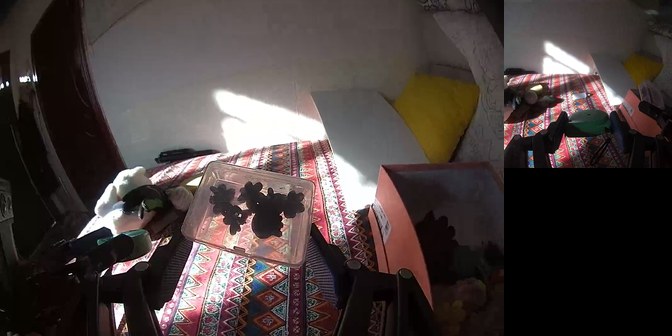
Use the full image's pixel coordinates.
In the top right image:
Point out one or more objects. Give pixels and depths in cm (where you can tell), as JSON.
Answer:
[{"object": "small clear bottle", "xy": [579, 96]}, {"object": "green tape measure", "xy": [588, 122]}, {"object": "knitted ball", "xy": [531, 97]}, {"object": "patterned cloth", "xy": [566, 85]}, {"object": "orange cardboard box", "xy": [632, 111], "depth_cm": 34.0}]

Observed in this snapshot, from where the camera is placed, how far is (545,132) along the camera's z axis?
6.8 centimetres

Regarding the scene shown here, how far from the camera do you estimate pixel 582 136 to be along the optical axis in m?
0.091

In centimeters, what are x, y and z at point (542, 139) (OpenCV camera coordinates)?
(-4.5, 5.5, 5.8)

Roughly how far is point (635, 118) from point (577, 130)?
0.333 m

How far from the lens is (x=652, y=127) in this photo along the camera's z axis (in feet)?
0.669

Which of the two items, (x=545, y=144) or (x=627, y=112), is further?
(x=627, y=112)

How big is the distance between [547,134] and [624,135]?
0.081m

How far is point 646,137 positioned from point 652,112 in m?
0.117

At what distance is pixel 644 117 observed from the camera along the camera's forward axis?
0.260 metres

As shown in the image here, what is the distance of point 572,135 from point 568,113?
0.789 ft

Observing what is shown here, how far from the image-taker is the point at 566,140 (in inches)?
9.41

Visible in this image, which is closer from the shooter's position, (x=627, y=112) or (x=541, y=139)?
(x=541, y=139)

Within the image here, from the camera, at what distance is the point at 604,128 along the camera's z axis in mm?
93

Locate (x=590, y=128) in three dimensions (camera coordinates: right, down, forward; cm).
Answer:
(0.2, 5.6, 9.3)

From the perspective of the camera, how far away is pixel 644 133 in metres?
0.225
